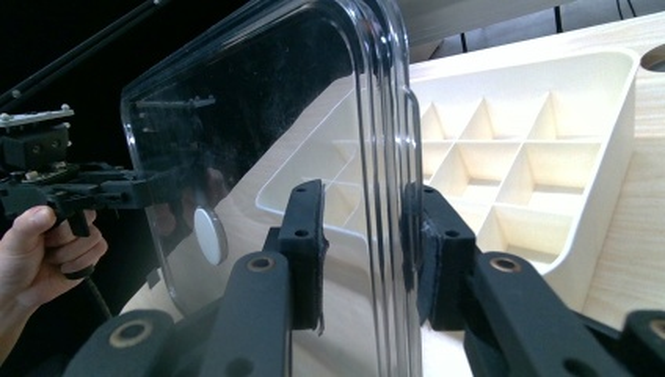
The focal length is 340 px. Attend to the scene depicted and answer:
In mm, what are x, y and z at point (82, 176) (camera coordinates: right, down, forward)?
(-230, -10, 312)

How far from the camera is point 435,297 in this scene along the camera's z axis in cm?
8.0

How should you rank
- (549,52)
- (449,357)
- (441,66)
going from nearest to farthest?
(449,357) → (549,52) → (441,66)

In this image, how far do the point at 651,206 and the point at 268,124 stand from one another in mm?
254

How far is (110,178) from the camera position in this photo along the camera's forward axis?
0.311m

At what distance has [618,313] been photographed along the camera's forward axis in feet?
0.637

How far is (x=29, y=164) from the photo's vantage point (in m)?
0.290

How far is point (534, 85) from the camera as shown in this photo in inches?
11.29

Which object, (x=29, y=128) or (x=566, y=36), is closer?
(x=29, y=128)

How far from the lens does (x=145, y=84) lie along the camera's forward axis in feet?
0.873

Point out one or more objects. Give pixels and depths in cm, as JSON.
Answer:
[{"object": "box", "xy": [551, 157], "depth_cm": 25.4}]

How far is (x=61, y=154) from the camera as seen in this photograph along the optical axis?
31.6 cm

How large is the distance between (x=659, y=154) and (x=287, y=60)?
10.97 inches

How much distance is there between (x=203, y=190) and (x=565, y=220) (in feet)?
0.795

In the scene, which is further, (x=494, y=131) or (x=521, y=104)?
(x=494, y=131)

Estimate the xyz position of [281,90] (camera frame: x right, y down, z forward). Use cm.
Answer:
(-2.4, -4.7, 16.3)

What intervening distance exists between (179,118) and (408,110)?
8.12 inches

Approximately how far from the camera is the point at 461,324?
0.080 metres
